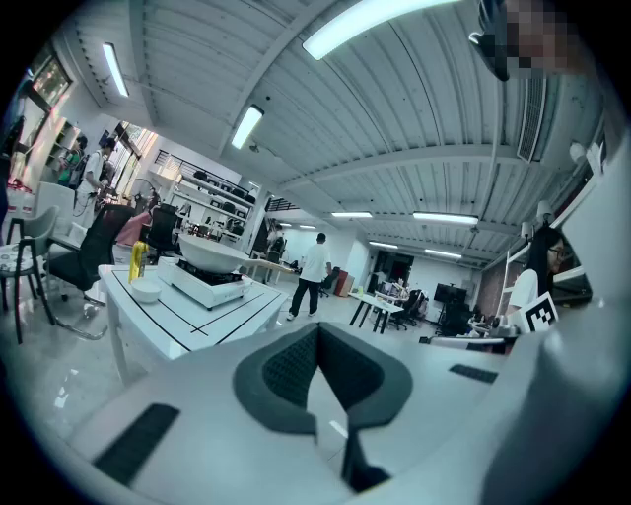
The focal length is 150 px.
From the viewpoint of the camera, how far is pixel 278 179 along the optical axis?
383.3 cm

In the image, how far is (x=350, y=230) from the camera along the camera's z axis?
4.868 meters

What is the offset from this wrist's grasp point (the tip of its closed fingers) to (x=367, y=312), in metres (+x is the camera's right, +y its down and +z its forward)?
(0.873, 0.977, 2.231)

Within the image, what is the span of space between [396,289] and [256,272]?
12.422 feet

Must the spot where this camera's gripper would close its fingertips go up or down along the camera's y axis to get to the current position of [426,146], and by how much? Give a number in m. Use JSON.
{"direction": "up", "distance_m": 1.443}

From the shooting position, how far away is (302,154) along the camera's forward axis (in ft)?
8.467

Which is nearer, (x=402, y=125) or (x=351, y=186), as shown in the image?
(x=402, y=125)

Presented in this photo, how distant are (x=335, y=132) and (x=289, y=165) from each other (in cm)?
127.7

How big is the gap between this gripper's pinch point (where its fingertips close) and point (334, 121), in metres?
2.387

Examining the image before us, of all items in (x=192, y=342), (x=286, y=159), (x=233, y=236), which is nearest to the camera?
(x=192, y=342)

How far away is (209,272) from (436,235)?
510.6cm

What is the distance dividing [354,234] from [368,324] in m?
2.802

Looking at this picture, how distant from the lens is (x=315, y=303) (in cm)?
254.5

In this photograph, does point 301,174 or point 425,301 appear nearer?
point 301,174

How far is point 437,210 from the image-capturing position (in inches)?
104.30

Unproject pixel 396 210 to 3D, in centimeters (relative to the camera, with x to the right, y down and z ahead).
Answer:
(206.8, -103.9, 342.6)

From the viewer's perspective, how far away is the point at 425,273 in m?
4.419

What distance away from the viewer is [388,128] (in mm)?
1450

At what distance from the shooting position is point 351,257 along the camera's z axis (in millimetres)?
4814

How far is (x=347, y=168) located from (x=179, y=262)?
8.765 feet

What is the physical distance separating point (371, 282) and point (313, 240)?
8.426ft

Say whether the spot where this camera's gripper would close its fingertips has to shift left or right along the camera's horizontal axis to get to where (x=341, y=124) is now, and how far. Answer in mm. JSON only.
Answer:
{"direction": "right", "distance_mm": 352}

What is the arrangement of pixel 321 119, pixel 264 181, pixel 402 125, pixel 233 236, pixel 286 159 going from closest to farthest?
pixel 402 125 < pixel 321 119 < pixel 286 159 < pixel 233 236 < pixel 264 181

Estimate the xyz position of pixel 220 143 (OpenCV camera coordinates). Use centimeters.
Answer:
(-193.3, -220.7, 233.1)

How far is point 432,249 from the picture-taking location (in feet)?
13.295

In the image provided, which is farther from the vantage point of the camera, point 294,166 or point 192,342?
point 294,166

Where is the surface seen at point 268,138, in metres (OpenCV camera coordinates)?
(-0.864, -2.101, 2.306)
